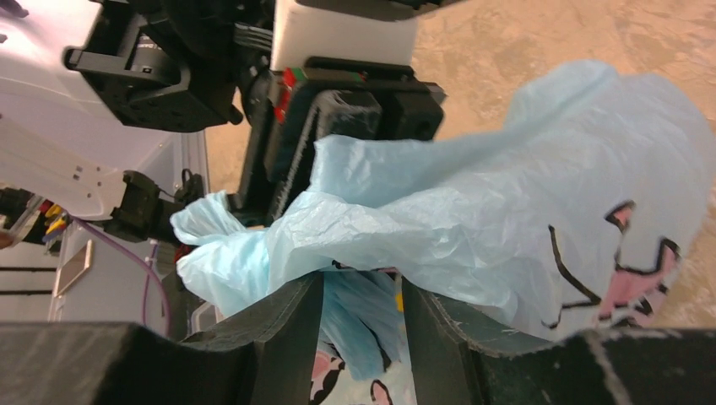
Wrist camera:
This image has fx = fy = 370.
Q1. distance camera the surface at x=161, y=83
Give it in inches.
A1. 7.9 in.

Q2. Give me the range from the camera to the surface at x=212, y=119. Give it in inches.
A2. 8.7 in.

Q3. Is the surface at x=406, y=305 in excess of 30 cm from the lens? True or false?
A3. False.

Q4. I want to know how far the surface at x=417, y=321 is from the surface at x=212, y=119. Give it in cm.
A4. 18.1 cm.

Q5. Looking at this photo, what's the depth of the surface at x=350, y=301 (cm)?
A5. 14.8 cm.

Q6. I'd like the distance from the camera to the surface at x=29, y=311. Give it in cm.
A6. 222.4 cm.

